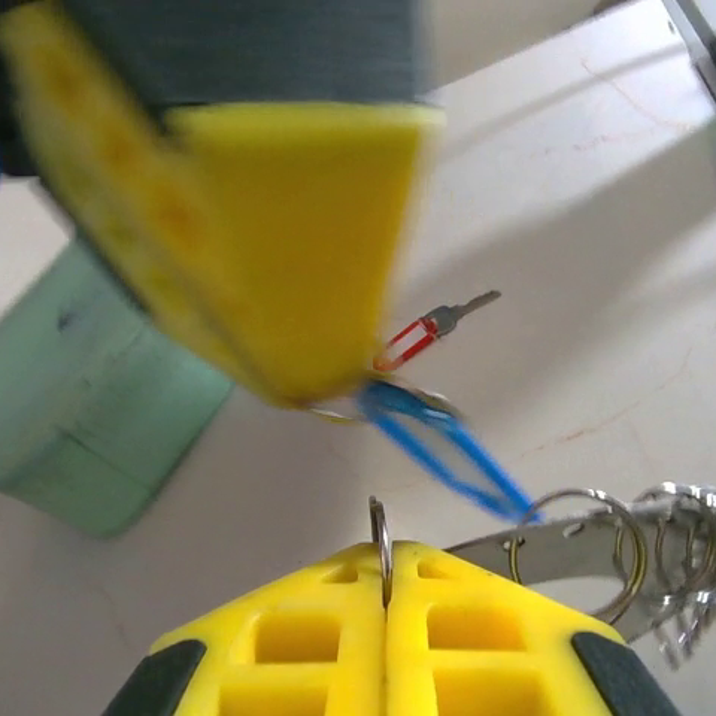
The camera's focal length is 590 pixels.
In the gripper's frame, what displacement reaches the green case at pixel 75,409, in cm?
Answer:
left by 19.1 centimeters, down by 11.3 centimeters, forward by 23.9 centimeters
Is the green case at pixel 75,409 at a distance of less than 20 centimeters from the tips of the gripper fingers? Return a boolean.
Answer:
false
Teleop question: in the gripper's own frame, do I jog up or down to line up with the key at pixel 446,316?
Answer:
down
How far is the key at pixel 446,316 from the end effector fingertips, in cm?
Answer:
29.4 centimeters
